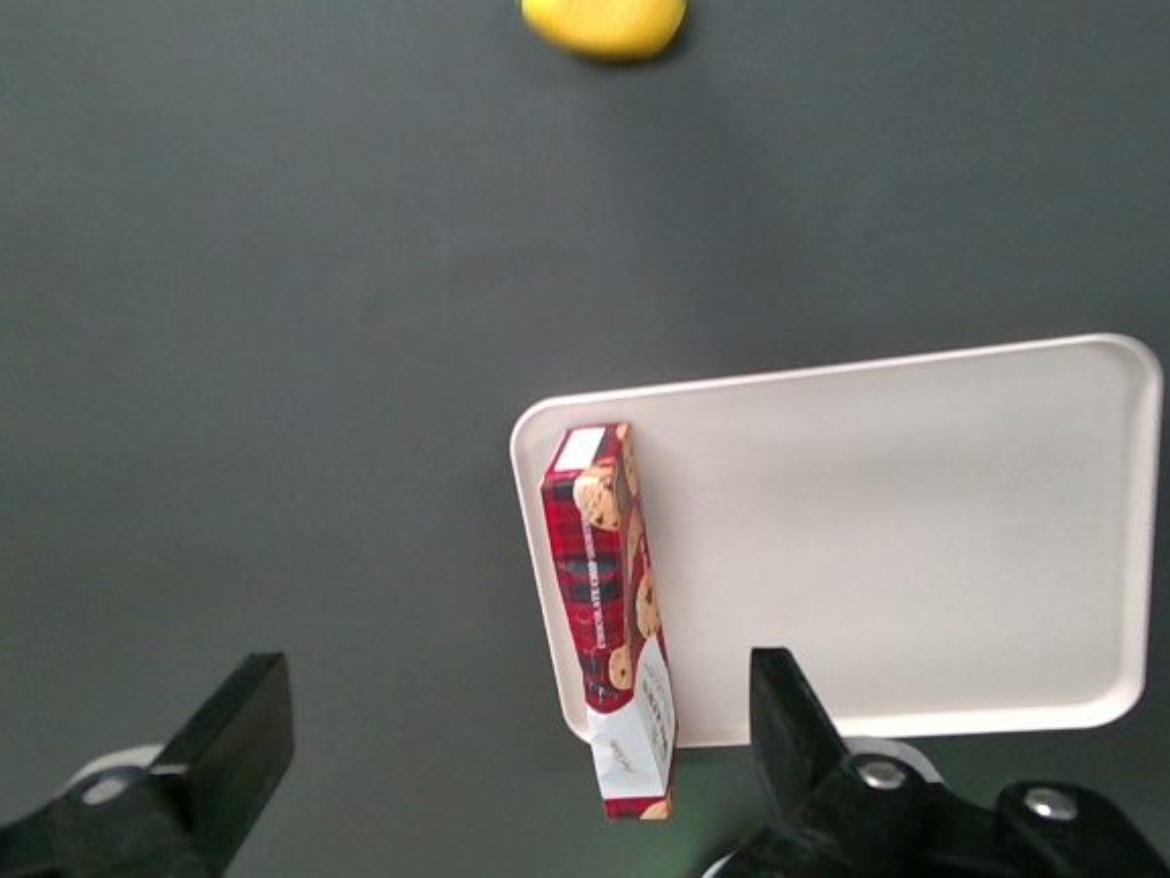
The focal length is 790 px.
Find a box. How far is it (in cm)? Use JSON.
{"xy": [612, 647], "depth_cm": 44.7}
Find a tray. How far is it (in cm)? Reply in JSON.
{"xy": [892, 533], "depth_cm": 49.4}
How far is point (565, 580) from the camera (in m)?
0.437
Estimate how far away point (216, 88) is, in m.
0.465
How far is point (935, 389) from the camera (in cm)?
46.3
